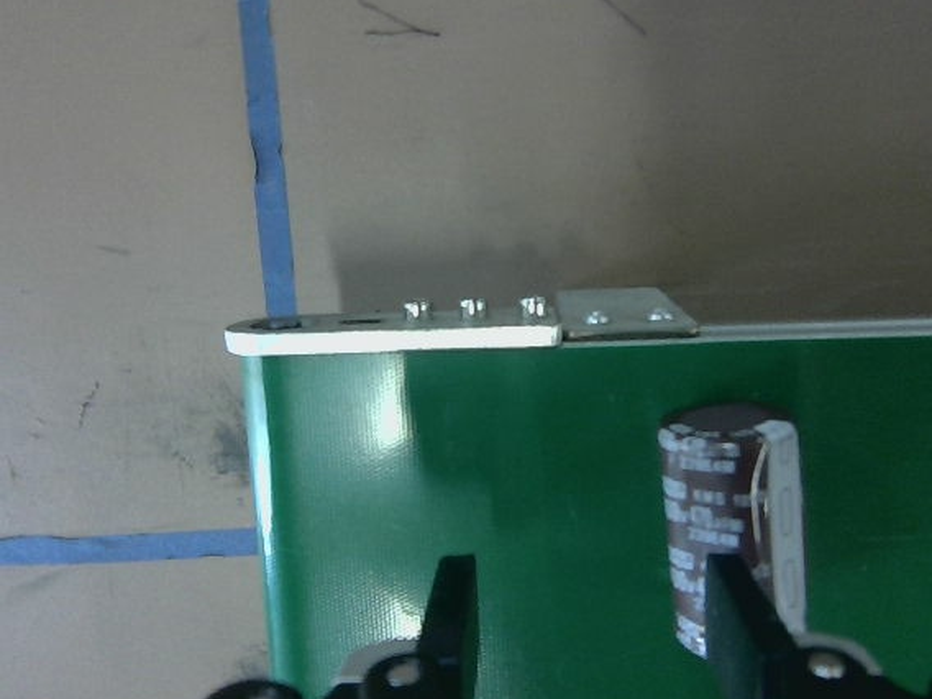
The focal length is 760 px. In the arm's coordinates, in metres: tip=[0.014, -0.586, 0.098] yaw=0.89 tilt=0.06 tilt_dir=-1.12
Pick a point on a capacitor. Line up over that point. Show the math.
Capacitor: pixel (730, 455)
Spot straight below the gripper: (582, 537)
Gap right in the picture ~ 0.034 m
Gap up in the picture ~ 0.025 m
Picture right, in the arm's axes = (cos(yaw), sin(yaw)) = (cos(0.89), sin(0.89)) = (0.629, 0.777)
Picture up, in the arm's axes = (-sin(yaw), cos(yaw)) = (-0.777, 0.629)
Move = gap right * picture right + gap up * picture up = 0.034 * (0.629, 0.777) + 0.025 * (-0.777, 0.629) = (0.002, 0.042) m
New position = tip + move = (0.014, -0.586) + (0.002, 0.042) = (0.016, -0.544) m
Length of the move = sqrt(0.002**2 + 0.042**2) = 0.042 m
Lined up before moving (within 0.02 m)? 0.042 >= 0.02, so no
